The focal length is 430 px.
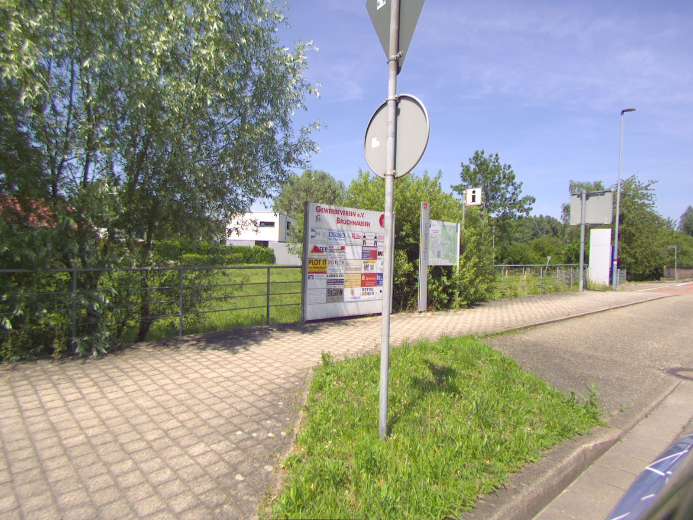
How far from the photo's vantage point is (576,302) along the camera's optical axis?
13.1m

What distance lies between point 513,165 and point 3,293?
170ft

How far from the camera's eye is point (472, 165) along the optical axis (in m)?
51.8

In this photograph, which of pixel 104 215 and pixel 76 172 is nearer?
pixel 104 215

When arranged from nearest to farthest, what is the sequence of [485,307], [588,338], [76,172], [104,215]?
[104,215], [76,172], [588,338], [485,307]

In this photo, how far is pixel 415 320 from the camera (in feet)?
28.4

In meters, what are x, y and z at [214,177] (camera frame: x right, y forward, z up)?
(-1.97, 6.25, 1.18)

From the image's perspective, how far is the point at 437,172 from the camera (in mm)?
10756

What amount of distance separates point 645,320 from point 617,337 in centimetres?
284

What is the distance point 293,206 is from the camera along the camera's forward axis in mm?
76590

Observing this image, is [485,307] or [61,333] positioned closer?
[61,333]

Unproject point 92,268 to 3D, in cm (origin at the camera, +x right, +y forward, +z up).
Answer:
(-326, 528, -10)

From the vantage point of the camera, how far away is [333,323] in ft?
25.8

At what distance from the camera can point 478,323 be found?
8.65 meters

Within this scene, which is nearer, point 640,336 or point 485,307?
point 640,336

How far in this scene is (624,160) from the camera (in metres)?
21.1

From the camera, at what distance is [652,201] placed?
132ft

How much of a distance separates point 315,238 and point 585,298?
34.0 ft

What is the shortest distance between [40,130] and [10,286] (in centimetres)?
180

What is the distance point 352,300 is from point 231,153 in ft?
12.4

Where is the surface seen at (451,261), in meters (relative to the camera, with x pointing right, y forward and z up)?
(2.49, 10.56, -0.02)

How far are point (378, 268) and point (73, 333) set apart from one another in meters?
5.57

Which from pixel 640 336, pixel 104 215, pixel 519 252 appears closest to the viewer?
pixel 104 215
